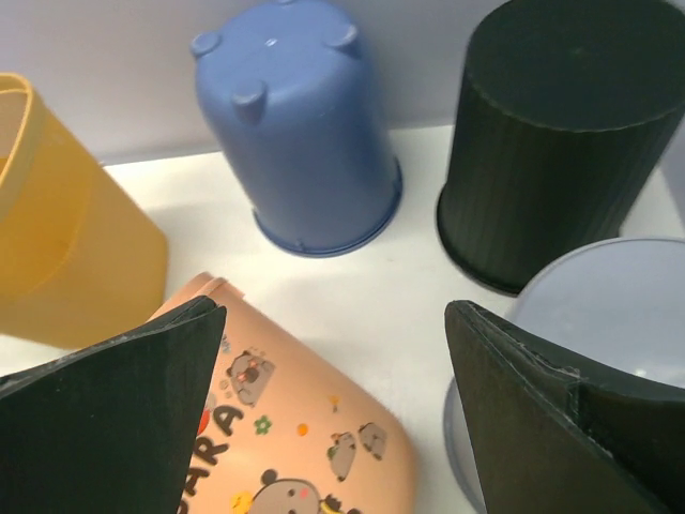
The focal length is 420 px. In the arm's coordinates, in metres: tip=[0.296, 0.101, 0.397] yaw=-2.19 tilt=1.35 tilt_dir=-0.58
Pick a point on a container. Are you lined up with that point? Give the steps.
Container: pixel (84, 254)
Spot straight below the gripper: (402, 422)
Offset right in the picture ≈ -0.344 m
Offset up in the picture ≈ 0.170 m
Picture right, in the arm's axes = (cos(yaw), sin(yaw)) = (cos(-2.19), sin(-2.19)) = (-0.580, -0.814)
Picture up, in the arm's axes = (-sin(yaw), cos(yaw)) = (0.814, -0.580)
Move = offset right · picture right + offset up · picture up = -0.344 · (-0.580, -0.814) + 0.170 · (0.814, -0.580) = (0.338, 0.181) m
Target = tip + move = (0.296, 0.101) + (0.338, 0.181) = (0.634, 0.282) m
Length of the move = √(0.338² + 0.181²) = 0.383 m
Lined up (within 0.02 m)? 0.383 ≥ 0.02, so no
